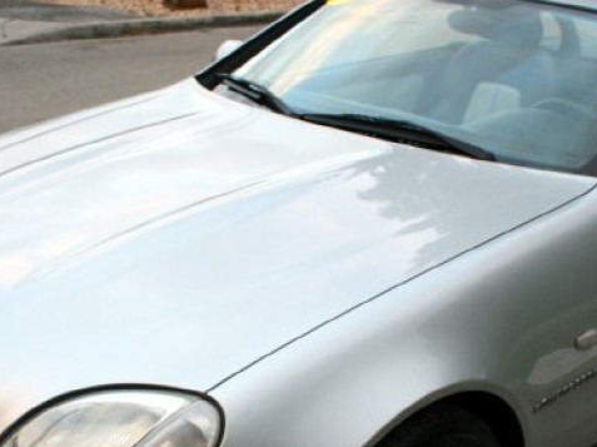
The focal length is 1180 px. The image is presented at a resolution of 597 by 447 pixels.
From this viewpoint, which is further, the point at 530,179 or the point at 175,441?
the point at 530,179

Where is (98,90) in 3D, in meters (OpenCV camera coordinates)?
(-1.62, -1.07, 9.77)

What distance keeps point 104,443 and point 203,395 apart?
202mm

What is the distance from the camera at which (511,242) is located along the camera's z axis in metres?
2.77

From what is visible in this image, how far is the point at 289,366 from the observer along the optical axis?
2.25 metres

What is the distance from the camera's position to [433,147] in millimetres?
3303

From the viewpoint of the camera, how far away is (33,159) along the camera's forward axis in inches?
132

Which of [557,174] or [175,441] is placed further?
[557,174]

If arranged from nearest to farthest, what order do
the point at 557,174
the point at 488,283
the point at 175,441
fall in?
the point at 175,441 < the point at 488,283 < the point at 557,174

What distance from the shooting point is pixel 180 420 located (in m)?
2.16

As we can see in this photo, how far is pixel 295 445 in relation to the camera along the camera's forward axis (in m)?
2.21

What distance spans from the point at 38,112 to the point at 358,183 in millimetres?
6046

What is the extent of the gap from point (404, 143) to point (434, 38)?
1.95 feet

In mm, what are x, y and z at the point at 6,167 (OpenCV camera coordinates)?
(-805, -153, 3318)

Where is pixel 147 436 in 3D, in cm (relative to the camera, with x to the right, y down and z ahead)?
(-28, 39, 215)

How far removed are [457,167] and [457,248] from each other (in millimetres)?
510

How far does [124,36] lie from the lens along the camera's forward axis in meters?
13.7

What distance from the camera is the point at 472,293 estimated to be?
2.59 meters

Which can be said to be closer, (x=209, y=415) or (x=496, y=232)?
(x=209, y=415)

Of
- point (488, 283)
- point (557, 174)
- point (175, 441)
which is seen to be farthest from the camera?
point (557, 174)

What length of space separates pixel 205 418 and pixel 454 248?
81 centimetres

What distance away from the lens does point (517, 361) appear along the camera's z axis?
267 cm

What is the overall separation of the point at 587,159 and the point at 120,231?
1.28 meters
